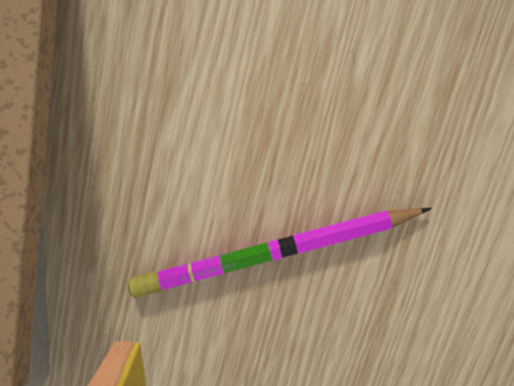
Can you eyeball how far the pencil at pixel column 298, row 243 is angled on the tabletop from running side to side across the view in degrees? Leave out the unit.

14

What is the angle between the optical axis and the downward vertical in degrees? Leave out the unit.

17

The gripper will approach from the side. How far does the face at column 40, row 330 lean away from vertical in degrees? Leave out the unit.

0

